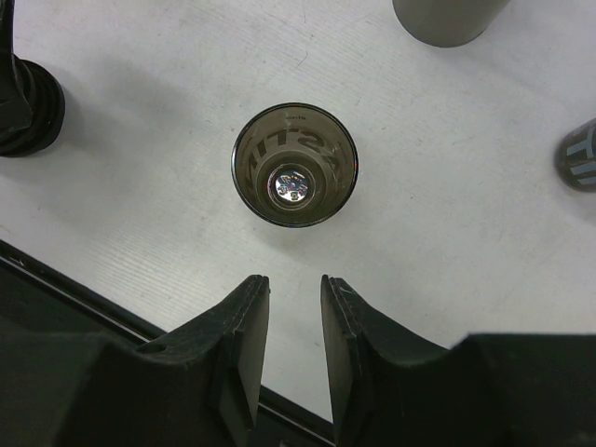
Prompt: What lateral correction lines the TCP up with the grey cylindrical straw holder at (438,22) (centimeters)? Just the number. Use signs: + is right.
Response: 13.3

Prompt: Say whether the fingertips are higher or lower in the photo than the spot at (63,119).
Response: lower

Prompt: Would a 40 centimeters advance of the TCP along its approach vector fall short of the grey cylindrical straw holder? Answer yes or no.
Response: no

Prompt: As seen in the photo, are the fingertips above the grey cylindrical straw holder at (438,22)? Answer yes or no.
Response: no

